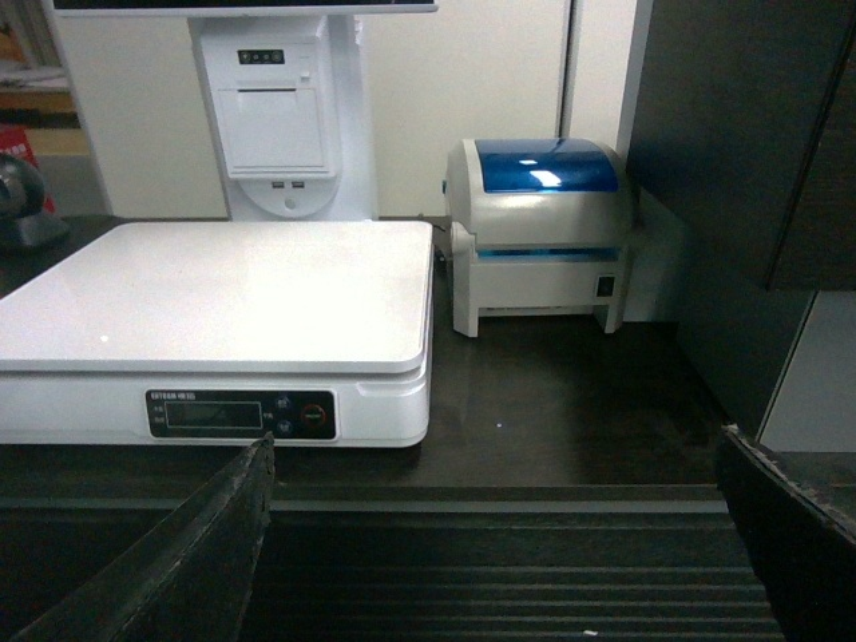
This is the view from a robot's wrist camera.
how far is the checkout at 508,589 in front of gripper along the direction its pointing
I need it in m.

Close to 0.193 m.

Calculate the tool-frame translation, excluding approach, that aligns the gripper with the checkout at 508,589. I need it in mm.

Move the gripper 44 mm right and 321 mm down.

